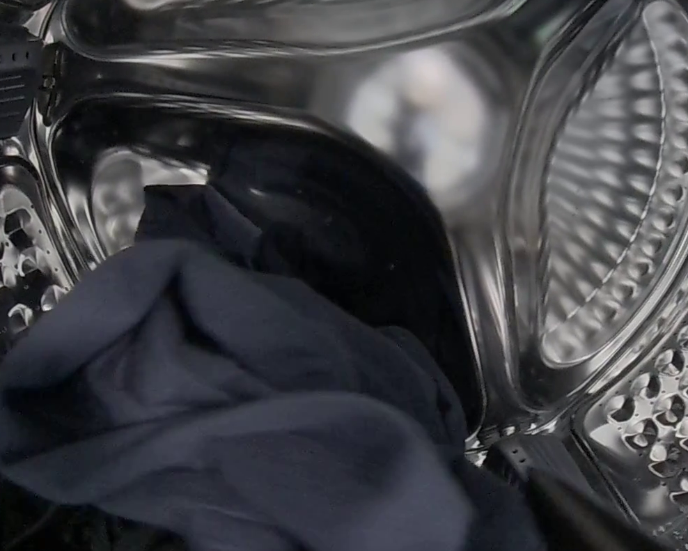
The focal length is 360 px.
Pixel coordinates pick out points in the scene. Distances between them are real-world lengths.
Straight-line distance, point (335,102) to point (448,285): 11.9 cm.
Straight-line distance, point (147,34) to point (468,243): 22.2 cm.
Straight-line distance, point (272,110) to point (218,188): 5.9 cm.
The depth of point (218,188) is 20.9 cm.
